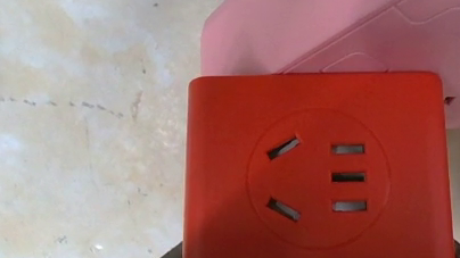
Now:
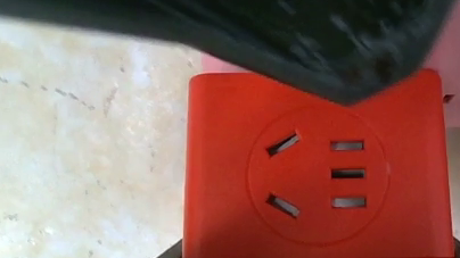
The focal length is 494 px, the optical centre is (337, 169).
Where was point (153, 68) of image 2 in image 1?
[173, 64]
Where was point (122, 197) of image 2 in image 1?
[164, 201]
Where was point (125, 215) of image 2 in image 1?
[171, 219]
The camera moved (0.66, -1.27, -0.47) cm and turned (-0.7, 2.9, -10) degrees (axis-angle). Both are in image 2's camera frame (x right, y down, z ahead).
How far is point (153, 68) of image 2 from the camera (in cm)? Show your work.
In image 1: (173, 64)
Lens distortion: small
Corrected for the turn = (173, 64) rotated by (0.7, -2.9, 10) degrees = (166, 26)
Disparity in y = 26 - 68 = -42 px
Pixels from centre = 26 - 169 = -143 px
Depth = (focal length * move down - pixels from centre * move ahead) / disparity = (494 * (-1.27) - (-143) * (-0.47)) / (-42) = (-627.38 - 67.21) / (-42) = -694.59 / (-42) = 16.5 cm
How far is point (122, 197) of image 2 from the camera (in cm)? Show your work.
In image 1: (164, 201)
Lens distortion: small
Corrected for the turn = (164, 201) rotated by (0.7, -2.9, 10) degrees = (133, 162)
Disparity in y = 162 - 197 = -35 px
Pixels from centre = 162 - 169 = -7 px
Depth = (focal length * move down - pixels from centre * move ahead) / disparity = (494 * (-1.27) - (-7) * (-0.47)) / (-35) = (-627.38 - 3.29) / (-35) = -630.67 / (-35) = 18.0 cm
